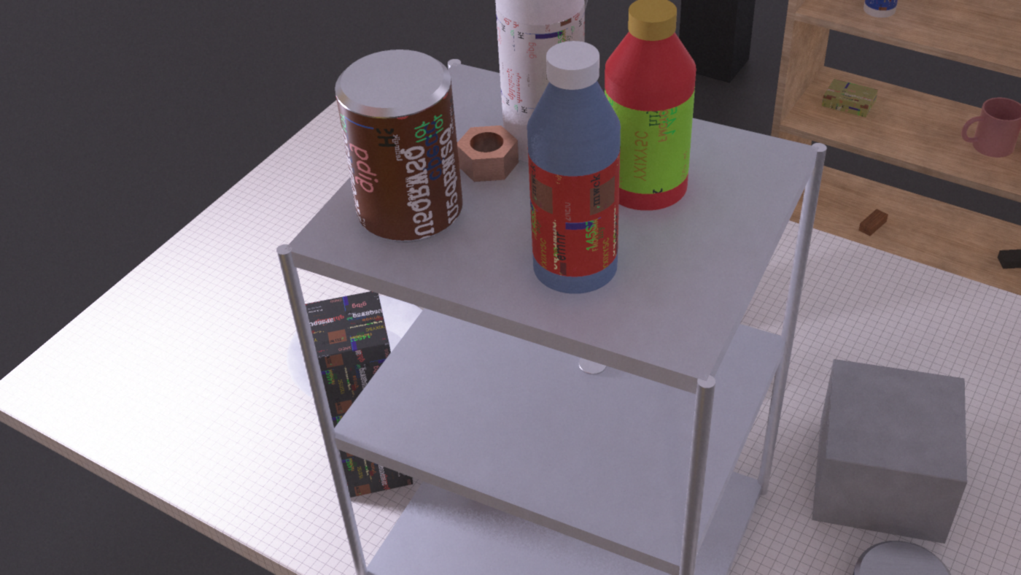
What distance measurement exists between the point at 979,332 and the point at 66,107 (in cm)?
253.0

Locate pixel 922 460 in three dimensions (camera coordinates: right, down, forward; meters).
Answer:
(0.364, 0.153, 1.037)

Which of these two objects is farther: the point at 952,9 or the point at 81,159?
the point at 81,159

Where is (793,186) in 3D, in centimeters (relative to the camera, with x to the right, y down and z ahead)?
(19.8, -7.1, 82.2)

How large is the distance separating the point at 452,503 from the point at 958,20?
157.3cm

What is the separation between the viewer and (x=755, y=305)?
4.330 feet

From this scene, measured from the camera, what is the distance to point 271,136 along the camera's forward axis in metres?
2.956

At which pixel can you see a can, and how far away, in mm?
[401, 144], 737 mm

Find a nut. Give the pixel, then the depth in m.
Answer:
(488, 153), 0.832 m

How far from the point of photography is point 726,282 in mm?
756

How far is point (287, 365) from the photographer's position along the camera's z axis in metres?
1.261

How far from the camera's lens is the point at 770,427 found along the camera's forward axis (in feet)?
3.491

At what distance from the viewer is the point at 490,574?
106.6 centimetres

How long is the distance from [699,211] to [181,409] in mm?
675

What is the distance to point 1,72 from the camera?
3.234 meters

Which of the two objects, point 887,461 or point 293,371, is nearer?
point 887,461

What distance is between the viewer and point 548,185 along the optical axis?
0.700 m

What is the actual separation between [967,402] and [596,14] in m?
2.293

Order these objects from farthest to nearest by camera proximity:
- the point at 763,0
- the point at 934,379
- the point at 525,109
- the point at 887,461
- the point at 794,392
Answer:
1. the point at 763,0
2. the point at 794,392
3. the point at 934,379
4. the point at 887,461
5. the point at 525,109
